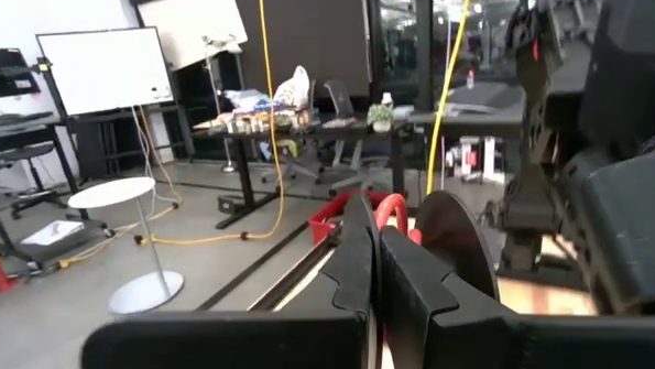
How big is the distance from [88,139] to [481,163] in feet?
14.460

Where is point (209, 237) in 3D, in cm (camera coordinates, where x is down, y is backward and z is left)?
(43.8, -297.3, 97.2)

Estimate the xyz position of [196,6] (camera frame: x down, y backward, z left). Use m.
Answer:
(-2.094, -4.196, 1.535)

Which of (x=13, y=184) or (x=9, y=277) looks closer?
(x=9, y=277)

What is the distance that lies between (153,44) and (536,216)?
196.96 inches

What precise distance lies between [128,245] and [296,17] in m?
2.569

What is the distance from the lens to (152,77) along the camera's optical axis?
4.492 m

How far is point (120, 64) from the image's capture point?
414.1 centimetres

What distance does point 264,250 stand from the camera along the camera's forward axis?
264.4cm

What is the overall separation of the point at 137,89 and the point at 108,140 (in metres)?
0.761

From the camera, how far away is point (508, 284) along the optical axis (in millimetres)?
597

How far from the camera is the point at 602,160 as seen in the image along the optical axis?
0.139m

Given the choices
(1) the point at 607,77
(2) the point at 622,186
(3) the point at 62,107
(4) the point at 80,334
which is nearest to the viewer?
(2) the point at 622,186

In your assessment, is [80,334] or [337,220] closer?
[80,334]

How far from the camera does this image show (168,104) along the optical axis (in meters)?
5.124

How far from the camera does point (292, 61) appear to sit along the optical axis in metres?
3.635

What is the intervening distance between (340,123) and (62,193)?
3490mm

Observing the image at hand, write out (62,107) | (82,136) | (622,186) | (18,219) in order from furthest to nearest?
(82,136)
(18,219)
(62,107)
(622,186)

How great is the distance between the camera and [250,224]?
3.124 metres

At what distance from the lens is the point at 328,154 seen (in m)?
3.794

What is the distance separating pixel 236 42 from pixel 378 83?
1840 millimetres

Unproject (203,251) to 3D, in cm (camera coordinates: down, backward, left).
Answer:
(51.4, -274.6, 94.9)
